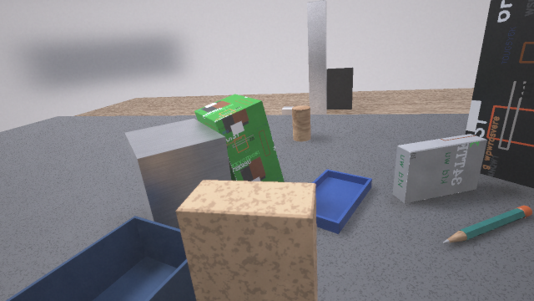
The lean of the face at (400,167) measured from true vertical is 0°.
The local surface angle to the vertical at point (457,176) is 0°.
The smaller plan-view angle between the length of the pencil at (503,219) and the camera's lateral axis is 20°.
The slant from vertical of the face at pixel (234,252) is 0°.
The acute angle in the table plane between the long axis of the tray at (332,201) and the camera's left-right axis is 54°.
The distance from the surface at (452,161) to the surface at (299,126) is 8.7 inches.
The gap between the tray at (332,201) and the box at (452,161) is 0.9 inches.
